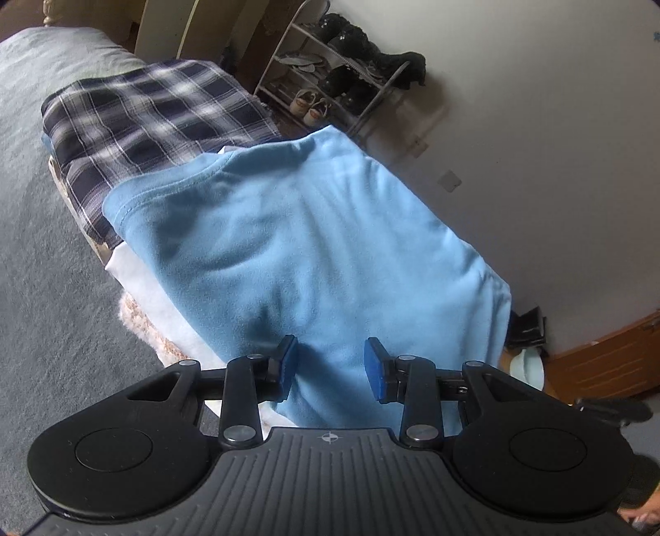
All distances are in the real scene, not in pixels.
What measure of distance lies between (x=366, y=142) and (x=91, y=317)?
129.9 cm

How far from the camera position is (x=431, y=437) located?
0.198 ft

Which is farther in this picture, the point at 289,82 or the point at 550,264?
the point at 550,264

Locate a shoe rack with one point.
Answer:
(330, 70)

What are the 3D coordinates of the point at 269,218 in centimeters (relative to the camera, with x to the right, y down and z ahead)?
(-3.4, -3.0, 17.1)

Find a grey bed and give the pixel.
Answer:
(37, 231)

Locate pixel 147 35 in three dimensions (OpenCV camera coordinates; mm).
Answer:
(-743, -963, 809)

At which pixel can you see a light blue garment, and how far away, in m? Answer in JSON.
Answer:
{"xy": [305, 248], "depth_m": 0.170}

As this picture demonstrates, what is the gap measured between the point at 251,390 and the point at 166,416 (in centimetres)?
2.6

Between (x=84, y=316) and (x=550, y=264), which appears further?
(x=550, y=264)

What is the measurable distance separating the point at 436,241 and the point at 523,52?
1.136 m

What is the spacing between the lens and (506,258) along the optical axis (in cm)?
140.0

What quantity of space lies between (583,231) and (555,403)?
1.552 metres

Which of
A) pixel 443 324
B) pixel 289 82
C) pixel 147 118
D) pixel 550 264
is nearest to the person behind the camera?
pixel 443 324

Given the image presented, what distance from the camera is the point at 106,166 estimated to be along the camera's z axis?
0.186m

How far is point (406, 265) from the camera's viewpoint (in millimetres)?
200

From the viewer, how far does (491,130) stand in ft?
3.402

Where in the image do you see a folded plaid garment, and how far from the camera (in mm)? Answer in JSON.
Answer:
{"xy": [153, 124], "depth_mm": 231}

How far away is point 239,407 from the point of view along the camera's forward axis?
0.238 feet

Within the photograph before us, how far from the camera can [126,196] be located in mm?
135

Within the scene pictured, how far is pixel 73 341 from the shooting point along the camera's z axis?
8.74 inches
